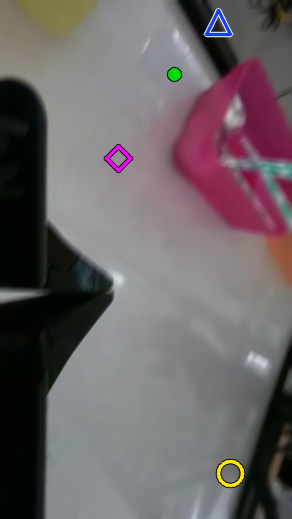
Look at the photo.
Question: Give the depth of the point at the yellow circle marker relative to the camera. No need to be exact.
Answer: about 48 cm

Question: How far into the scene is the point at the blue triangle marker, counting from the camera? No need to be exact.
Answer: about 31 cm

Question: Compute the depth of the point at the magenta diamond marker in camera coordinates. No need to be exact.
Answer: about 27 cm

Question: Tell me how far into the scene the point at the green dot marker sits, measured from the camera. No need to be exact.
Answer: about 30 cm

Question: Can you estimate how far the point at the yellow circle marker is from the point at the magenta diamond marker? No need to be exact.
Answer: about 57 cm

